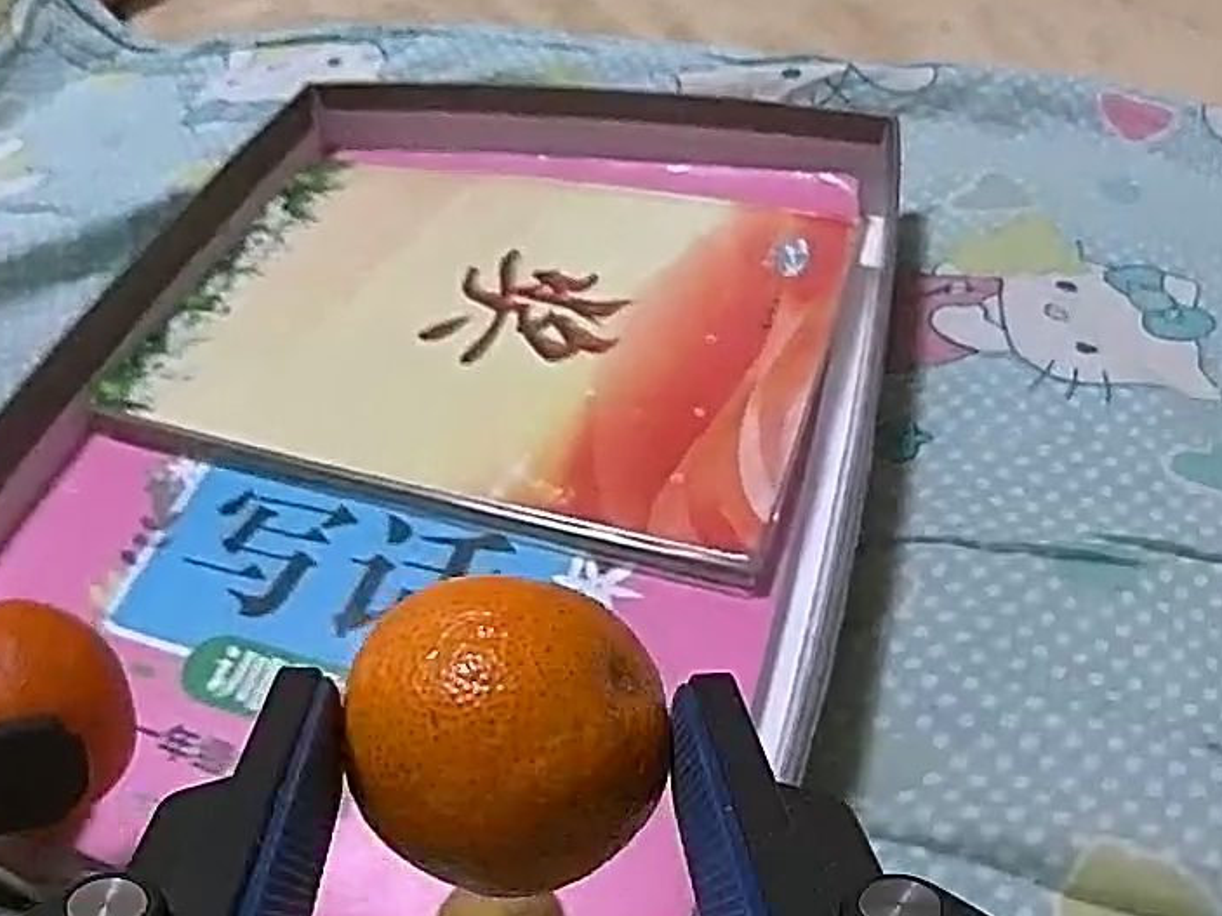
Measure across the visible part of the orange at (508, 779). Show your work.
True span ≈ 3.7 cm
Edges: (503, 575), (511, 898)
Apparent span = sqrt((511 - 503)^2 + (898 - 575)^2) = 323 px
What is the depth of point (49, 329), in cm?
35.2
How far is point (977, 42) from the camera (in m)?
0.433
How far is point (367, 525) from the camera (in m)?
0.271
